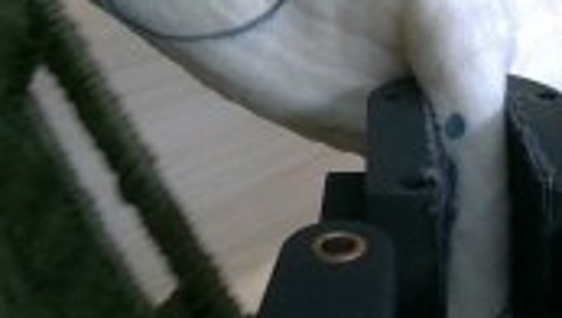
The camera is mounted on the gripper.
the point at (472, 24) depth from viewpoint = 84 mm
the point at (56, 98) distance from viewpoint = 326 mm
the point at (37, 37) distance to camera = 209 mm
